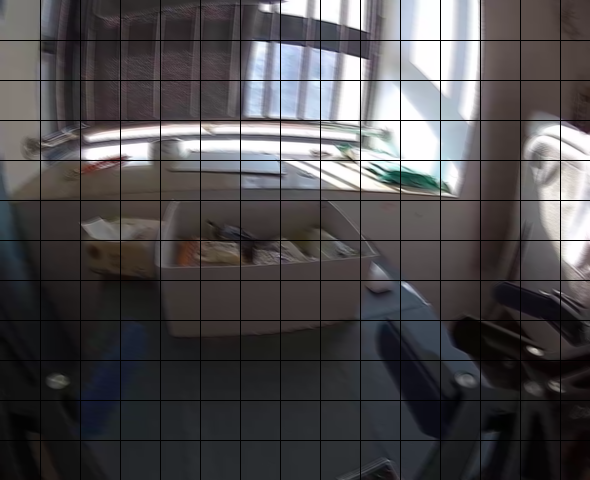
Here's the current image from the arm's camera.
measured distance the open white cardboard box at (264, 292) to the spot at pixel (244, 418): 16 cm
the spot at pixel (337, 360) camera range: 36 cm
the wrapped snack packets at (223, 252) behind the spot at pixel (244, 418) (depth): 12 cm
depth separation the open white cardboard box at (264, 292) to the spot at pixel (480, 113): 27 cm
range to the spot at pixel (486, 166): 72 cm
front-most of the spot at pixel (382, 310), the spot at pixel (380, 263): The spot at pixel (382, 310)
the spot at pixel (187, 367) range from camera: 31 cm
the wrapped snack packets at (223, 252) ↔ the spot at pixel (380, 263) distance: 36 cm
